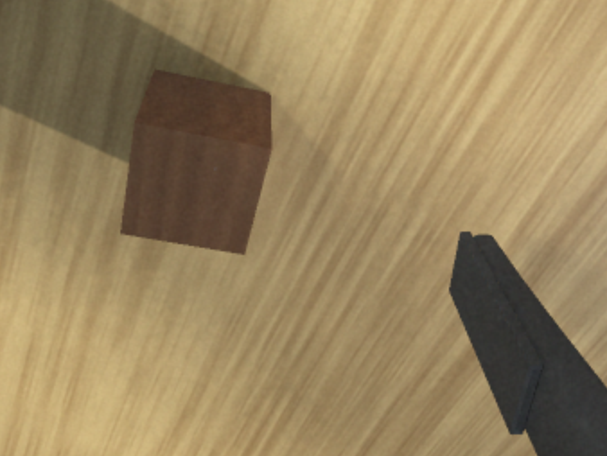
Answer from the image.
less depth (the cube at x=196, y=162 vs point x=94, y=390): The cube at x=196, y=162
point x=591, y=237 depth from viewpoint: 0.220 meters
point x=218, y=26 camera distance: 0.170 meters
